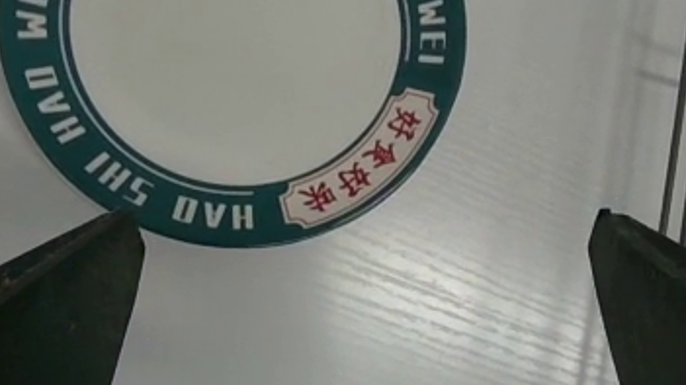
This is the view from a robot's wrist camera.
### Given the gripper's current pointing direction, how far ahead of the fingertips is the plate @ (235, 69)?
138 mm

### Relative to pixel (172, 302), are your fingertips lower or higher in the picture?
Higher

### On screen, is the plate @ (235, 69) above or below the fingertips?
Above

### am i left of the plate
No

